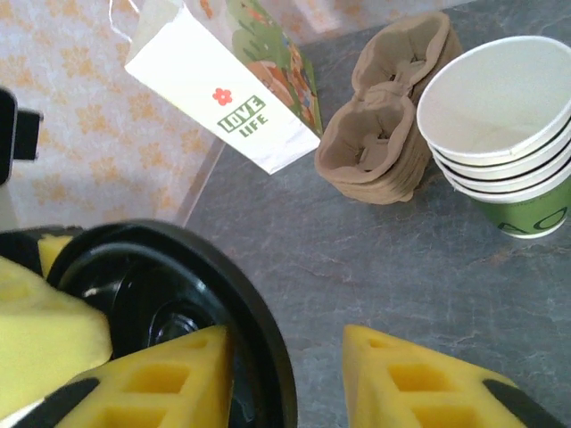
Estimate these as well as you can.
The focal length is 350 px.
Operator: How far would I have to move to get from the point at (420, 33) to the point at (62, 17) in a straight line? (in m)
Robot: 0.571 m
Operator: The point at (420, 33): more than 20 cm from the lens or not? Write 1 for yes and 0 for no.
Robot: 1
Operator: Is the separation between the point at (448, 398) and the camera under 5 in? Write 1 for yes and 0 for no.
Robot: 1
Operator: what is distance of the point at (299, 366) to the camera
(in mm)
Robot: 398 mm
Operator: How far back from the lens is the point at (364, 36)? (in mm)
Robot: 588 mm
